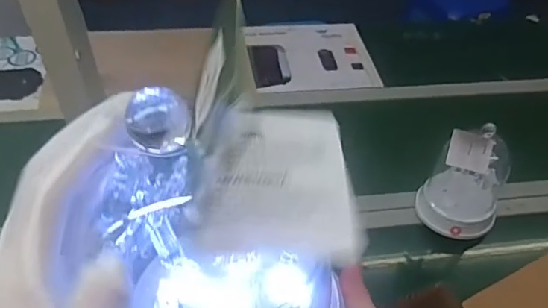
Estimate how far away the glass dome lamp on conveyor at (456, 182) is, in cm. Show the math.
Edge pixels: (460, 129), (460, 241)
True size ~ 20.4 cm
Size in pixels = 241 - 129 = 112 px
Focal length ~ 500 px
Depth = focal length * true size / size in pixels = 500 * 20.4 / 112 = 91.1 cm
